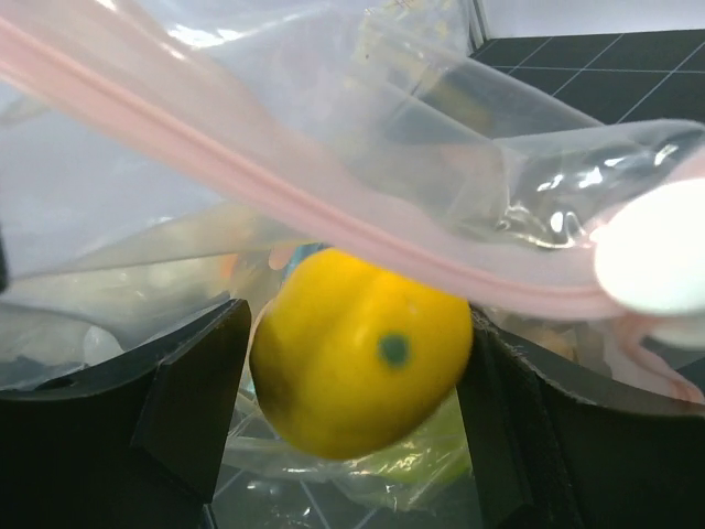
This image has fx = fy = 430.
Euclidean distance to the yellow fruit near (360,349) from fingertips - 4.4 centimeters
